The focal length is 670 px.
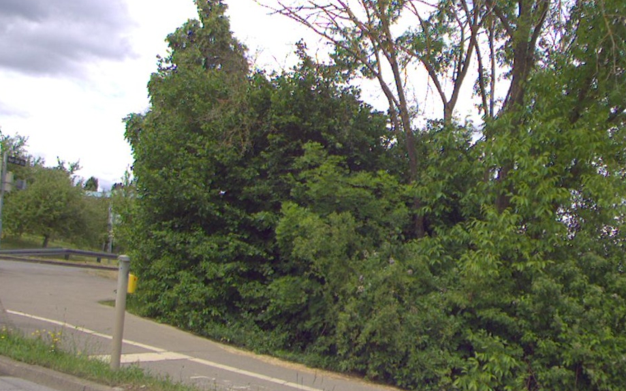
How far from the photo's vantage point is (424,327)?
1040 centimetres

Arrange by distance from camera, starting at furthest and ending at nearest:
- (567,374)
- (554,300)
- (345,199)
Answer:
1. (345,199)
2. (554,300)
3. (567,374)

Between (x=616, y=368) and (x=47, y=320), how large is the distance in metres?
9.35

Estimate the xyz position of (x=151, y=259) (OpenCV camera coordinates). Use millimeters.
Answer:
(-3506, 1358, 14841)

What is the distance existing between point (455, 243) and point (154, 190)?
638 centimetres

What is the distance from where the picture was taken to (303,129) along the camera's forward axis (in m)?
13.6

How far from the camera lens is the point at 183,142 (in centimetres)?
1498

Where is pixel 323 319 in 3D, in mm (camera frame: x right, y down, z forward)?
(180, 2074, 11551)

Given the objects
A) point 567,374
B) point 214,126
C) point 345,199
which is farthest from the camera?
point 214,126

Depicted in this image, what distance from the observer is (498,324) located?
10.6 m

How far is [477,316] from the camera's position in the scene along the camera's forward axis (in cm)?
1055

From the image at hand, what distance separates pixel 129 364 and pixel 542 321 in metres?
6.03

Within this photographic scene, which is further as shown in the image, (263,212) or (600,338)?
(263,212)

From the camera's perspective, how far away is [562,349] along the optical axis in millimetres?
9693

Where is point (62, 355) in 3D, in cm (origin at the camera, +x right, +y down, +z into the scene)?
(-302, 186, 816)

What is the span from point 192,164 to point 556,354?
7969 mm

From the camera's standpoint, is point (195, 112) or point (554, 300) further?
point (195, 112)

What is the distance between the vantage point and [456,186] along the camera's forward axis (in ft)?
44.7

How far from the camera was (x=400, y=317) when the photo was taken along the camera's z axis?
1028cm

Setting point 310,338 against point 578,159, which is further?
point 310,338

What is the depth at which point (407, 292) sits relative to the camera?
10.3m

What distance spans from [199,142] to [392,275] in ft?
18.8

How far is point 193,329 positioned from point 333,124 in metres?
4.82
